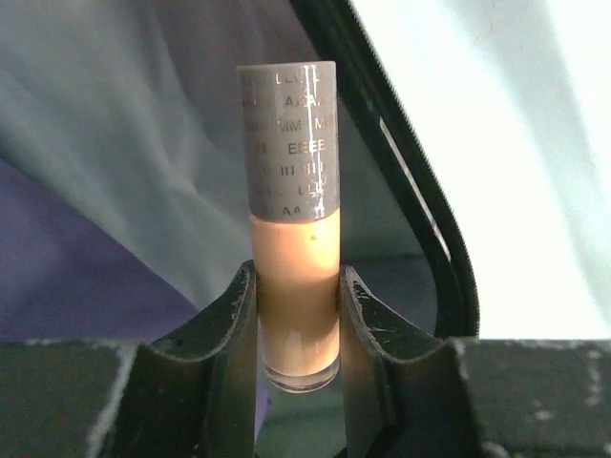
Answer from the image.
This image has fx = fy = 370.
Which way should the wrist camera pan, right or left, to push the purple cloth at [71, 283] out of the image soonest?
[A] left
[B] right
[B] right
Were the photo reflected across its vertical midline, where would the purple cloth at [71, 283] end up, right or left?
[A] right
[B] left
[A] right
